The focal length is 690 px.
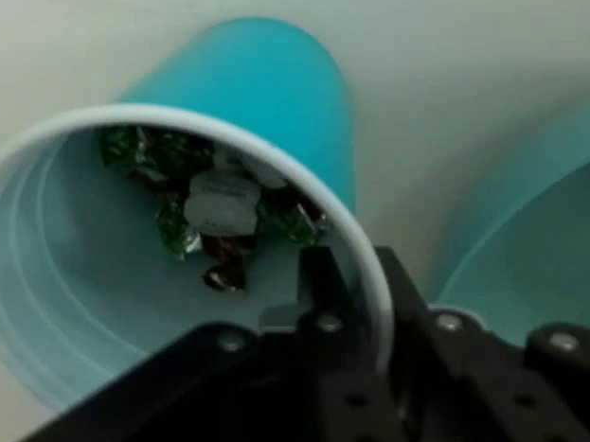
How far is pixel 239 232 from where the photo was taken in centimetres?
20.3

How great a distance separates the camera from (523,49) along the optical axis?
0.782 feet

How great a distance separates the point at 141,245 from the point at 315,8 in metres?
0.10

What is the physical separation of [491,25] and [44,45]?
0.492 feet

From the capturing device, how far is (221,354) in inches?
4.54

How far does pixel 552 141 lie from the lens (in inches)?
8.31

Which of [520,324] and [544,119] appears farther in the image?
[520,324]

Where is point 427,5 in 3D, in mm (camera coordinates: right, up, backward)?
(42, 70, -230)

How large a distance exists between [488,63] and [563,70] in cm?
2.4

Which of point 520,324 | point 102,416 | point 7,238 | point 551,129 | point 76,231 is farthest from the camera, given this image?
point 520,324

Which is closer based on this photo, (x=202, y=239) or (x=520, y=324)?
(x=202, y=239)

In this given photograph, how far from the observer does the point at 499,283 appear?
0.917 feet

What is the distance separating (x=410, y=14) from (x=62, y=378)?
0.513ft

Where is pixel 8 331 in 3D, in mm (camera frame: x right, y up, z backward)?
(-73, -28, -169)

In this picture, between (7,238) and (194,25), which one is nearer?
(7,238)

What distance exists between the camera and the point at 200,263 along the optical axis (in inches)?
8.68

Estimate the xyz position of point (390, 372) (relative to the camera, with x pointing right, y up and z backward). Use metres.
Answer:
(0.019, -0.031, -0.144)

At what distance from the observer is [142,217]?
0.21 meters

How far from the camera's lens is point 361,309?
15.2 cm

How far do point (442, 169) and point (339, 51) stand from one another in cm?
5.9

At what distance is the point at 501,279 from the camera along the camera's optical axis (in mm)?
279

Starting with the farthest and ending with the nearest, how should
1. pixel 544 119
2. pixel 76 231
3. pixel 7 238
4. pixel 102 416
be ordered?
1. pixel 544 119
2. pixel 76 231
3. pixel 7 238
4. pixel 102 416
